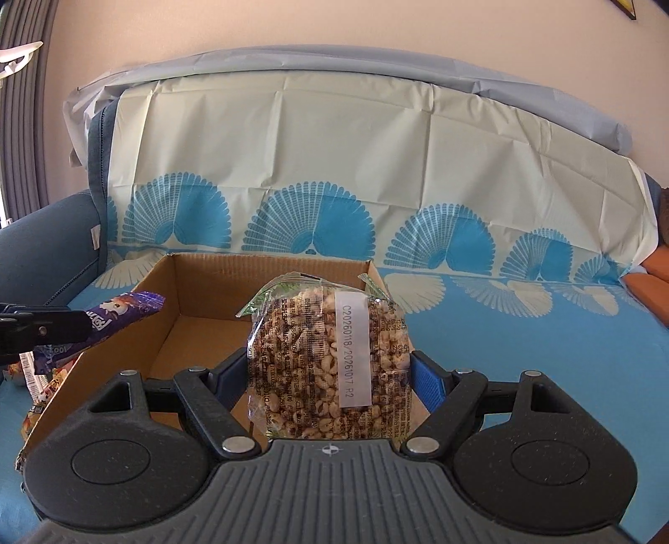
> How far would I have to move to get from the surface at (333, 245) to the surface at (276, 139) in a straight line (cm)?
About 24.8 centimetres.
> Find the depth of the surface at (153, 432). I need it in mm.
That's 55 millimetres.
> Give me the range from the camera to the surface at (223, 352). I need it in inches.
Its depth is about 14.5 inches.
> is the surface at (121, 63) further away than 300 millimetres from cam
yep
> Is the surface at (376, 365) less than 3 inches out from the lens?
nope
